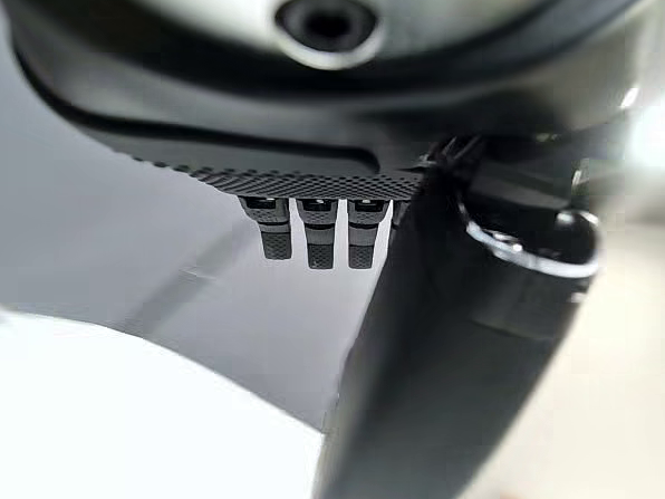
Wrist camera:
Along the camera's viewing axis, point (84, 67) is 0.053 m out.
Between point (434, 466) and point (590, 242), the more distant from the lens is point (434, 466).
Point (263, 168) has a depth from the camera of 0.071 m.
